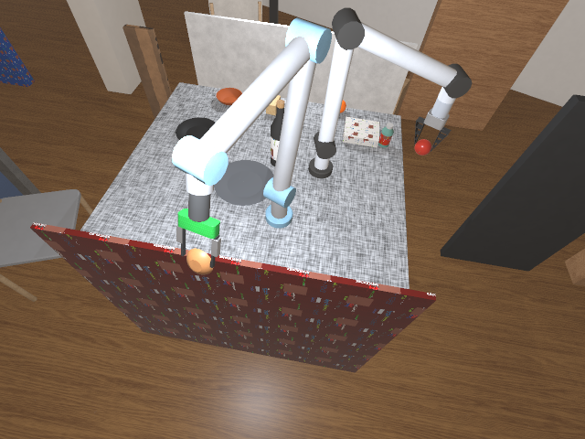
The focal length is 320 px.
Which is nearer to the camera, would you say: the point at [319, 172] or the bowl at [228, 95]?
The point at [319, 172].
Give an estimate of the distance between the bottle at [386, 135] and the bowl at [228, 95]. Round it.
0.8 meters.
Which sits in front relative to the camera, the box at [361, 132] or the point at [223, 156]?
The point at [223, 156].
Checking: how far is the point at [223, 156] from the plate at [243, 182]? Round it.
0.7 meters.
How far into the scene is the plate at [243, 182], counting from the camera? Round it.
1.3 meters.
What's the camera depth reading for the point at [340, 95]? Round it.
1.1 meters.
what is distance of the bottle at [386, 135] to the camera
Round it.
1.5 meters.
